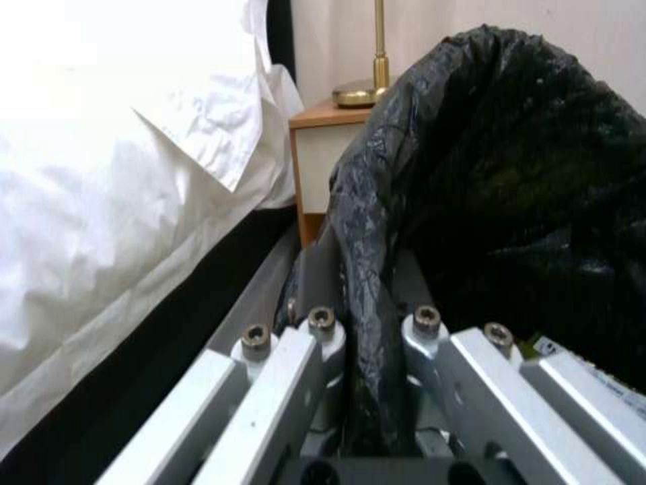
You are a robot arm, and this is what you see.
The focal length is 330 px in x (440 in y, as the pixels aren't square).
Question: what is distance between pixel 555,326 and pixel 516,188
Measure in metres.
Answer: Estimated: 0.073 m.

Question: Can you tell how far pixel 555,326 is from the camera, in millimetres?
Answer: Its depth is about 200 mm.

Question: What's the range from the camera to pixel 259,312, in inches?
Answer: Its depth is about 28.5 in.

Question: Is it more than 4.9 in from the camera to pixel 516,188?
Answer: Yes

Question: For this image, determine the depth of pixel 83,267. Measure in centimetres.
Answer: The depth is 32.4 cm.

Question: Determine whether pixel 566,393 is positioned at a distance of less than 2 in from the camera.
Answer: No

